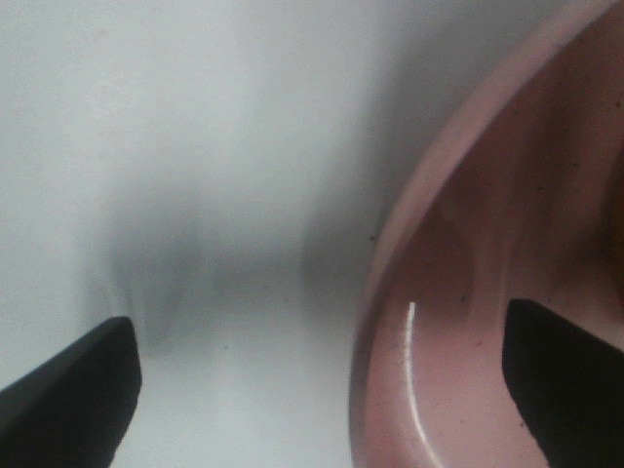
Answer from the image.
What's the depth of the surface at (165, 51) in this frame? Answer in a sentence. From the lens, the surface at (165, 51) is about 107 mm away.
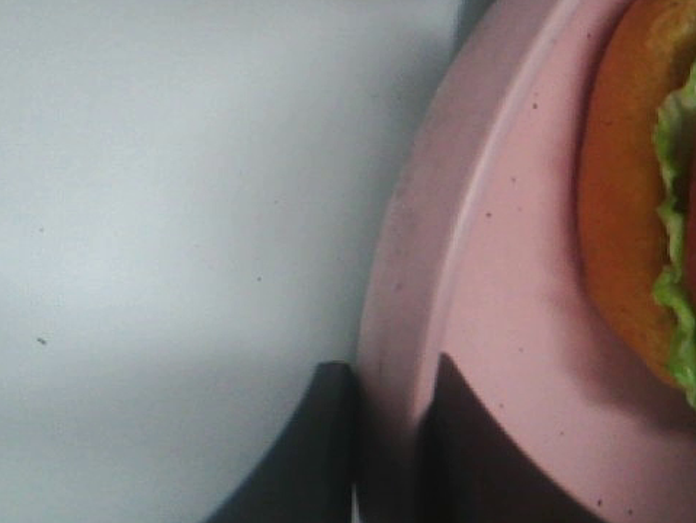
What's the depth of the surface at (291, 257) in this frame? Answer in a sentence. From the lens, the surface at (291, 257) is about 227 mm away.
